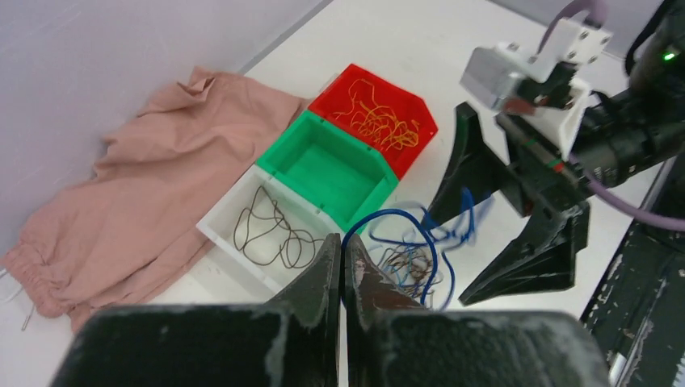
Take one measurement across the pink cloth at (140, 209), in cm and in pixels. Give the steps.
Real size ≈ 47.3 cm
Opposite edges: (42, 314), (260, 83)
Size in the image = sqrt((260 - 42)^2 + (314 - 83)^2) = 318 px
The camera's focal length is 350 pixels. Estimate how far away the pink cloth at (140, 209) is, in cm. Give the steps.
Depth = focal length * real size / size in the image = 350 * 47.3 / 318 = 52.1 cm
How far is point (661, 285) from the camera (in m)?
0.49
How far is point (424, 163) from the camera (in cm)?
59.1
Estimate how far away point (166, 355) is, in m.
0.03
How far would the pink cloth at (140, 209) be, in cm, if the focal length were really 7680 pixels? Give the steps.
Depth = focal length * real size / size in the image = 7680 * 47.3 / 318 = 1142.3 cm
